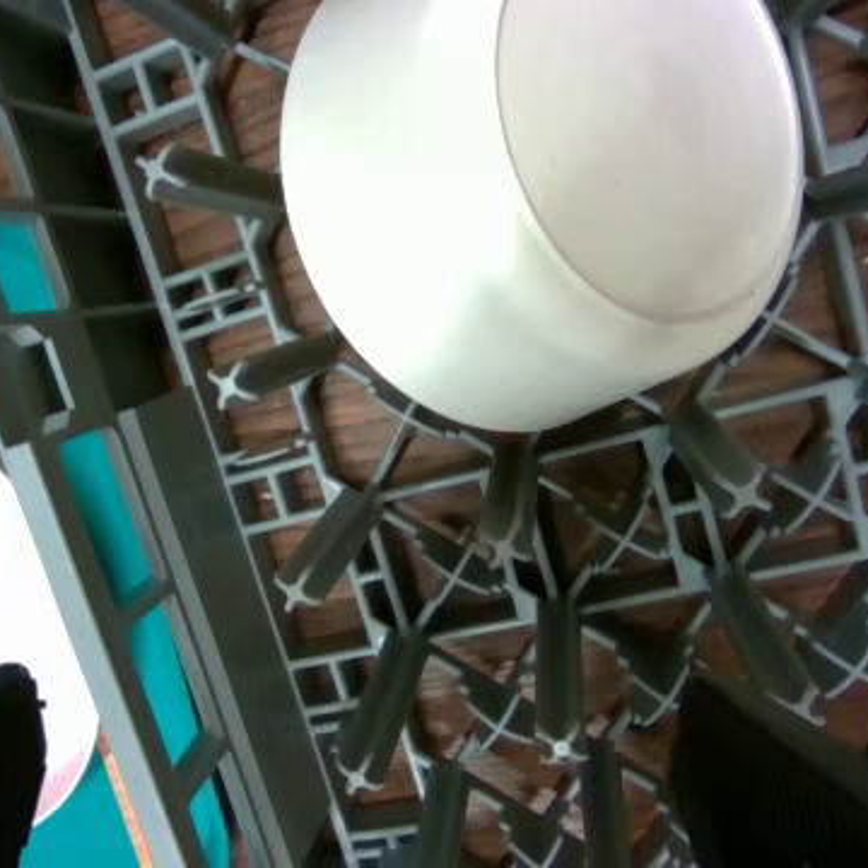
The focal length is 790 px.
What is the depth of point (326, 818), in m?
0.28
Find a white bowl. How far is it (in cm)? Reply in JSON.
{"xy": [543, 145], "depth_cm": 13.7}
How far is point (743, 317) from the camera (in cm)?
15.9
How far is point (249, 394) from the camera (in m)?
0.18
